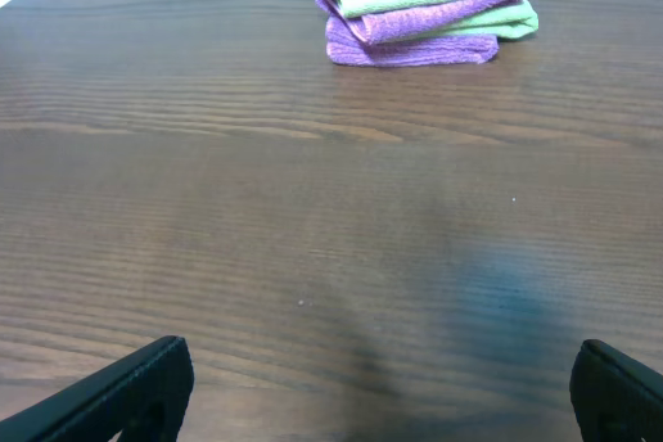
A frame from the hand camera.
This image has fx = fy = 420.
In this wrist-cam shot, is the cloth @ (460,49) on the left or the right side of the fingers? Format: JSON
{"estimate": "right"}
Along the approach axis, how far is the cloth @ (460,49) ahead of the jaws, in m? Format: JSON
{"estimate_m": 0.313}
